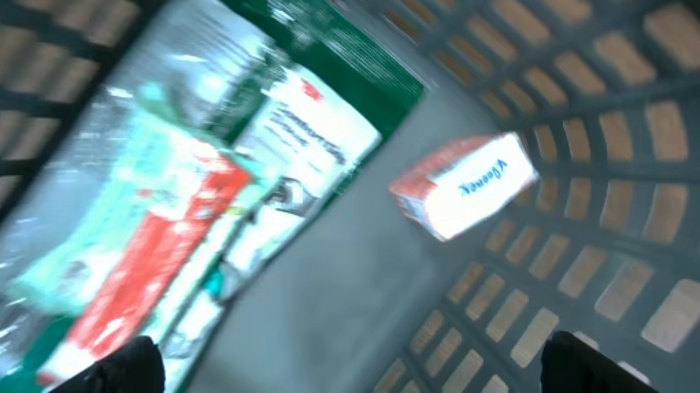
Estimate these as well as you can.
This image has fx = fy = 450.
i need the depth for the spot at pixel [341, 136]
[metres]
0.250m
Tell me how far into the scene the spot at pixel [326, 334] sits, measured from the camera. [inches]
10.7in
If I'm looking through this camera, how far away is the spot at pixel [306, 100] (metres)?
0.246m
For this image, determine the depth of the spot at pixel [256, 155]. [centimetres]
24.6cm
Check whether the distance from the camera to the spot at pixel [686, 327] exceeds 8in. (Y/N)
N
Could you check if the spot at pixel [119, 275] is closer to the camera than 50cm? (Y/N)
Y
